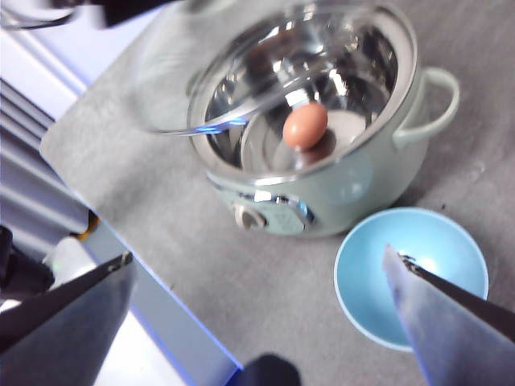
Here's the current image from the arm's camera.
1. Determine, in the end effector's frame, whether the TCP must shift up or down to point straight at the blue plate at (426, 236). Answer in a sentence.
For pointing at the blue plate at (426, 236), the required vertical shift in the tool frame is down.
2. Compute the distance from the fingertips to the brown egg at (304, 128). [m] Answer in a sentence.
Measured from the fingertips, the brown egg at (304, 128) is 0.279 m away.
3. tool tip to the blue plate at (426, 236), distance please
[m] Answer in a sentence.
The separation between the fingertips and the blue plate at (426, 236) measures 0.256 m.
